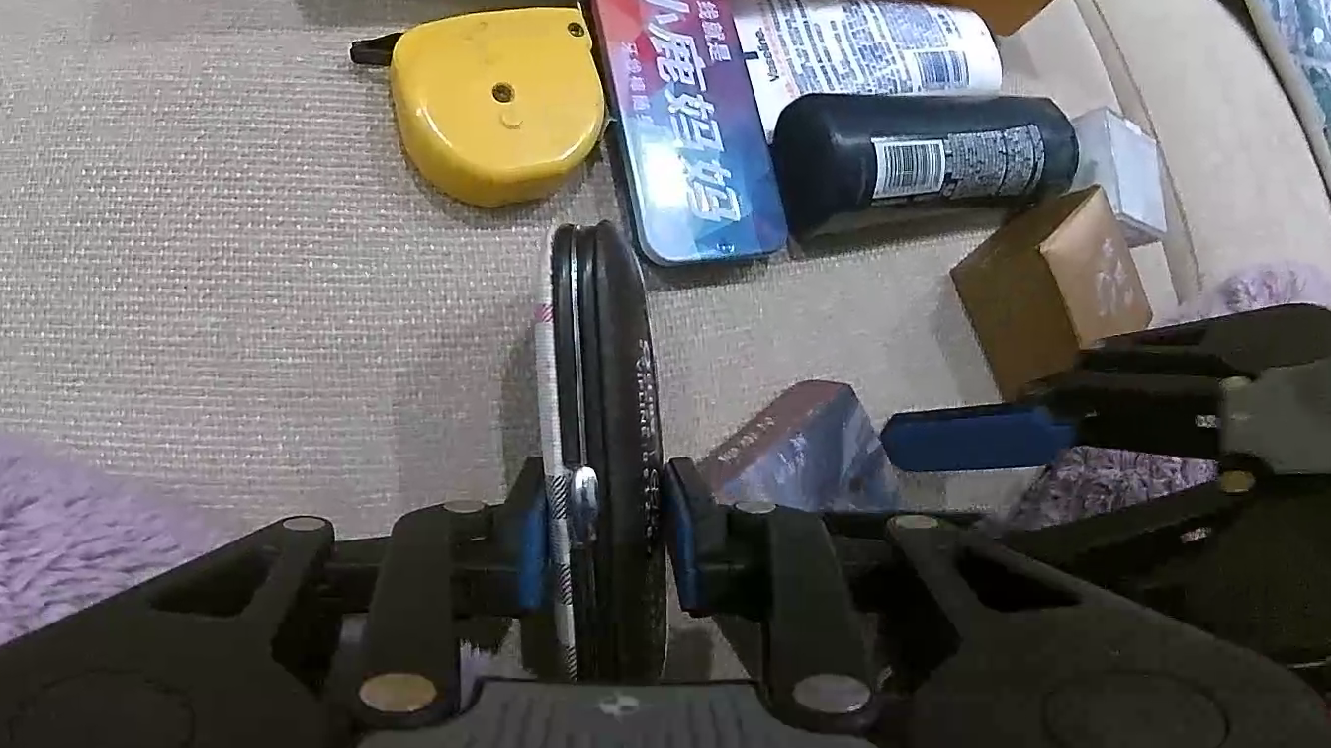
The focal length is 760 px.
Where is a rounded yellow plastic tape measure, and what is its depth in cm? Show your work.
Pixel: (495, 106)
Edges: (396, 126), (602, 90)
Size in pixels = sqrt((602 - 396)**2 + (126 - 90)**2) = 209 px
Physical size ~ 5.7 cm
Distance from the camera = focal length * physical size / size in pixels = 760 * 5.7 / 209 = 20.7 cm
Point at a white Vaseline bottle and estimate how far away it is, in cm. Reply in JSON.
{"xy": [881, 37], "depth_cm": 23.8}
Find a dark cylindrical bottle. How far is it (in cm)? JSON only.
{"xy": [922, 162], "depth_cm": 21.3}
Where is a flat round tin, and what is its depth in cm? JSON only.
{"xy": [603, 433], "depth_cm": 13.8}
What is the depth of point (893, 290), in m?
0.24
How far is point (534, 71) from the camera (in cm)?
20.0
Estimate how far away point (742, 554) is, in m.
0.10
